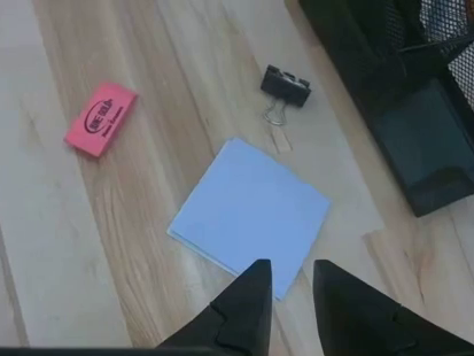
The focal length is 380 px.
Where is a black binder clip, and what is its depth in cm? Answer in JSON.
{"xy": [285, 84], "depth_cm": 25.2}
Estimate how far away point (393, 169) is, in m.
0.27
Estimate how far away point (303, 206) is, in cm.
23.8
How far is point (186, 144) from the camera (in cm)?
23.1
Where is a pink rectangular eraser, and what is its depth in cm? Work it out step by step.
Location: (101, 117)
Opposite edges: (85, 109), (117, 127)
Span in pixels = sqrt((117 - 85)^2 + (127 - 109)^2) = 37 px
Real span ≈ 2.0 cm
Distance from the camera = focal length * real span / span in pixels = 380 * 2.0 / 37 = 20.5 cm
